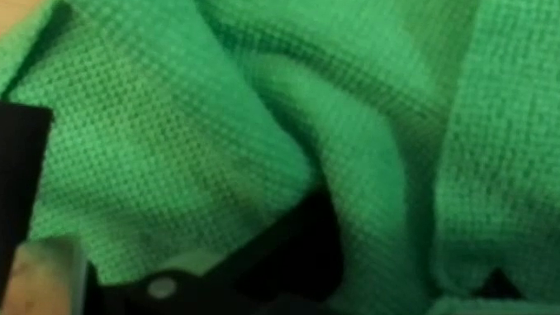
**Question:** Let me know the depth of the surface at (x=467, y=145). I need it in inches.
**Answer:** 5 in

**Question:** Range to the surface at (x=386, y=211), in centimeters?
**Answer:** 13 cm

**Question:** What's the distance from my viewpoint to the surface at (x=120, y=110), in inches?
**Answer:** 5 in

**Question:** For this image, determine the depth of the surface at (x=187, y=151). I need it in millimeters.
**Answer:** 138 mm

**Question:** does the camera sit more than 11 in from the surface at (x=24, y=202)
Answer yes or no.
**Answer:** no

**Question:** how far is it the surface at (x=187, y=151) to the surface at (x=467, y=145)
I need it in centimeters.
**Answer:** 6 cm

